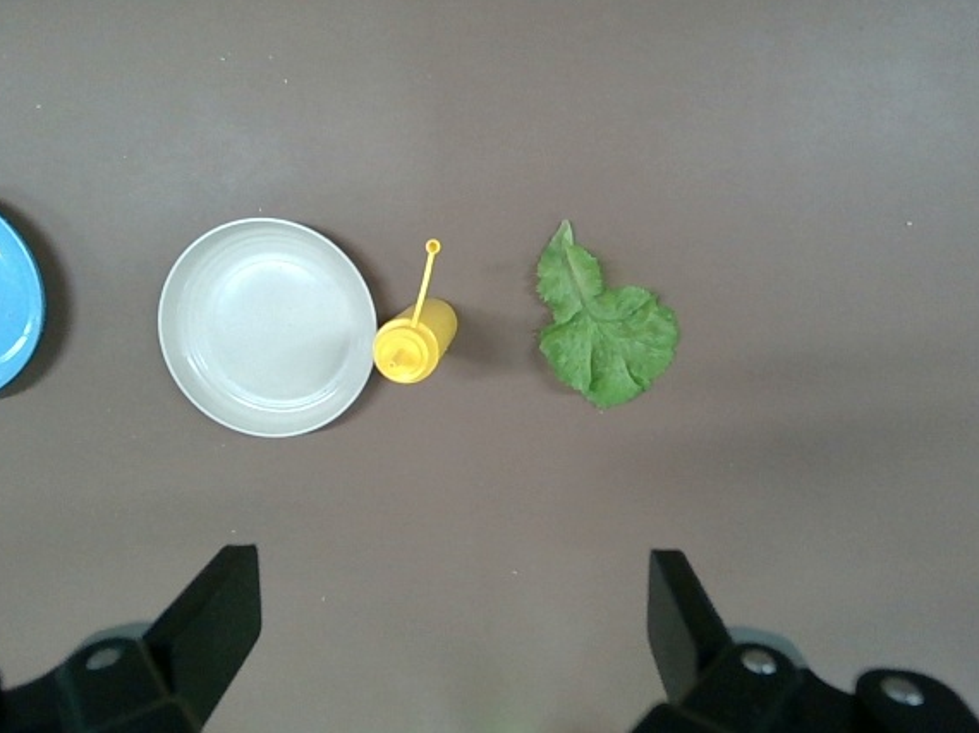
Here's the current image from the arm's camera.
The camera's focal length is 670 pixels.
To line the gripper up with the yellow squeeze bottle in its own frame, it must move 1.0 centimetres up.
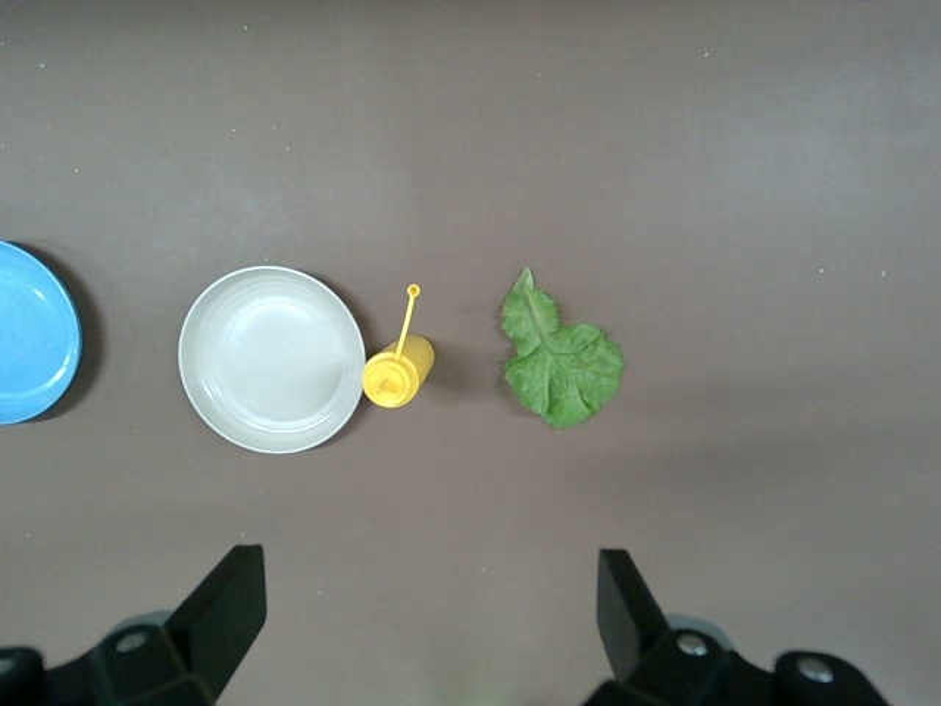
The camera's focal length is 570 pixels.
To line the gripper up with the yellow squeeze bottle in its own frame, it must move 1.2 centimetres up.
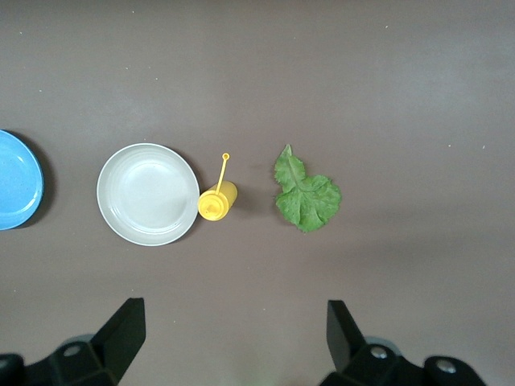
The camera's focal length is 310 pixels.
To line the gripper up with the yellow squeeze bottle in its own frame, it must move 1.6 centimetres up.
